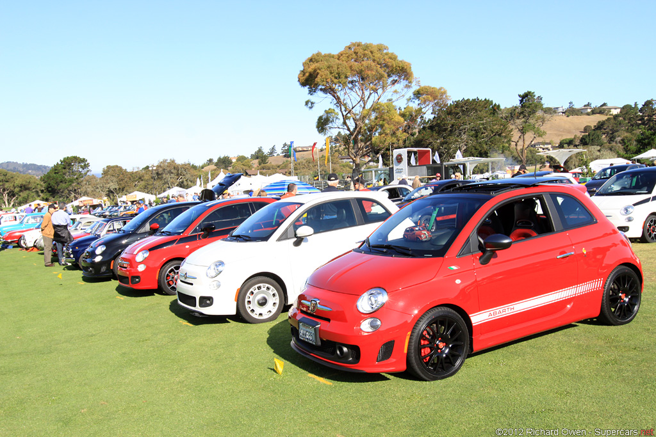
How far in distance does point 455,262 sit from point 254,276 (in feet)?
10.3

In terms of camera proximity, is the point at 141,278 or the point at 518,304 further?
the point at 141,278

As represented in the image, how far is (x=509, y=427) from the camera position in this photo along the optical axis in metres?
3.25

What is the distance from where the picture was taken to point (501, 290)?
4.27 m

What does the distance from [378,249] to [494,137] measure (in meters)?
55.8

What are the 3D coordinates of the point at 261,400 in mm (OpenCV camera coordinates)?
(-574, 1567, 4016)

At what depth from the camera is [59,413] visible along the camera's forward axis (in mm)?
4117

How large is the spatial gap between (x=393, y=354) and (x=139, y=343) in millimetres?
3725

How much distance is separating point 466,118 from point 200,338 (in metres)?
54.6

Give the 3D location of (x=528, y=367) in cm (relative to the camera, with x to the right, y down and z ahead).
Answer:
(182, 135, 424)

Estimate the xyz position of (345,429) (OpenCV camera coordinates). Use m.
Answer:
(0.13, 1.53, 3.40)

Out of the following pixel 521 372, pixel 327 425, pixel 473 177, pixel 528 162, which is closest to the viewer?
pixel 327 425

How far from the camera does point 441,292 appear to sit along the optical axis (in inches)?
157

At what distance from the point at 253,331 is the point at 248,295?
0.52 meters

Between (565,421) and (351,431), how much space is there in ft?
4.94

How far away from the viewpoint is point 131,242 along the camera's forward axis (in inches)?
430

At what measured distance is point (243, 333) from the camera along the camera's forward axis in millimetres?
6066

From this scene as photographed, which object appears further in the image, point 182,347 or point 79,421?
point 182,347

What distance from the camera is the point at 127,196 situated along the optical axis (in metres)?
57.3

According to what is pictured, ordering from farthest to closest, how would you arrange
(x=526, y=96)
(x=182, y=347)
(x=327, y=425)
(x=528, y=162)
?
(x=528, y=162) → (x=526, y=96) → (x=182, y=347) → (x=327, y=425)

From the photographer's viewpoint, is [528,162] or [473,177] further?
[528,162]

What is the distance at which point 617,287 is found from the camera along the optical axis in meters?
5.06

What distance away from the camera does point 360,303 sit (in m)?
3.99
